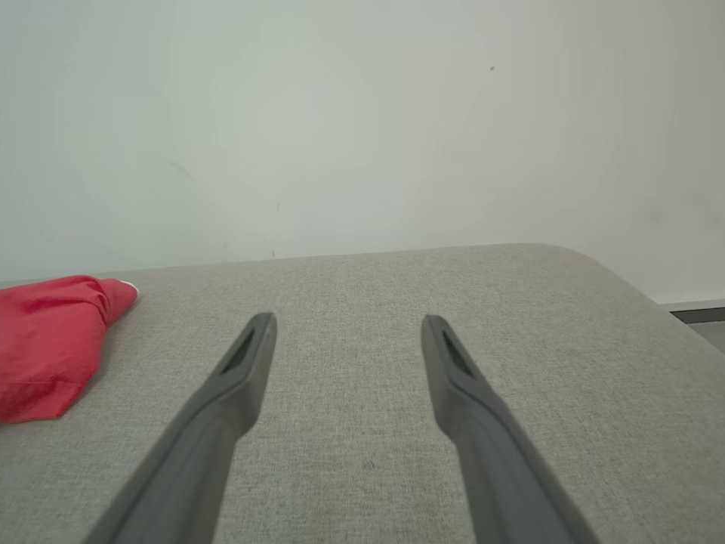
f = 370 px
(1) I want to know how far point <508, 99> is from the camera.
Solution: about 24.1 in
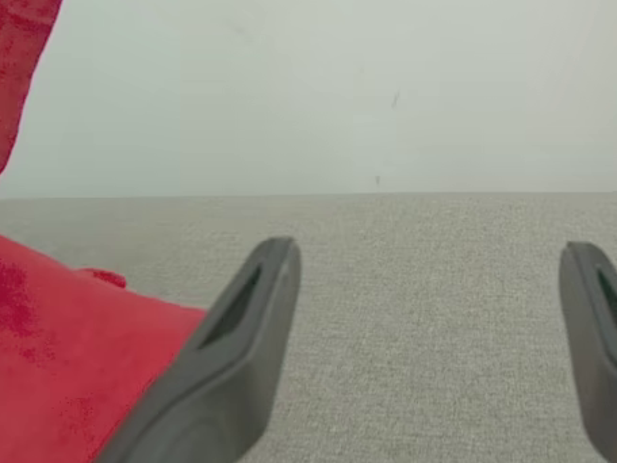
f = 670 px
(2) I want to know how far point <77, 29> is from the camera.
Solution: about 29.3 in
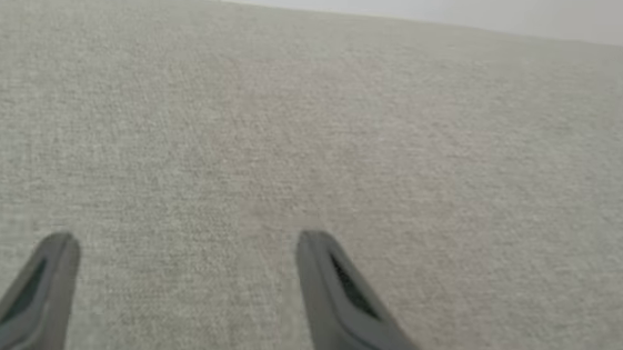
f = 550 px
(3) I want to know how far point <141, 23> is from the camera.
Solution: about 10.2 in
